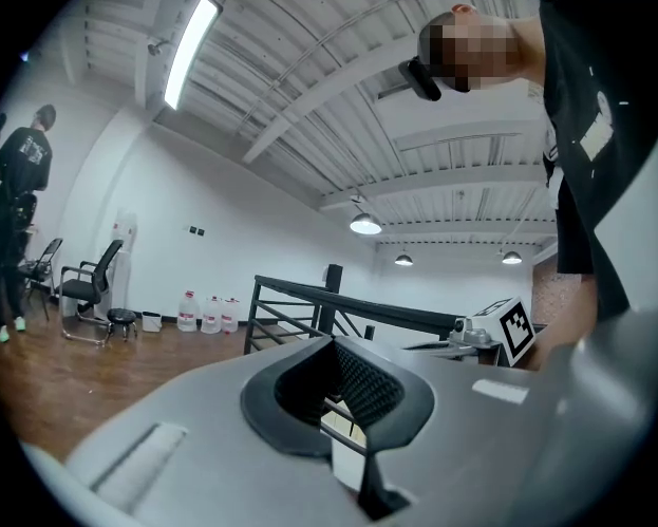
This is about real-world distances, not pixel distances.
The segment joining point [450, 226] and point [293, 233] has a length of 357 centimeters.
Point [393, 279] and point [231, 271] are 496 centimeters apart.
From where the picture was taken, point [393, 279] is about 541 centimeters away.
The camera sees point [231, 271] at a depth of 218 centimeters.
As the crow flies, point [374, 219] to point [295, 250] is 162 centimeters.
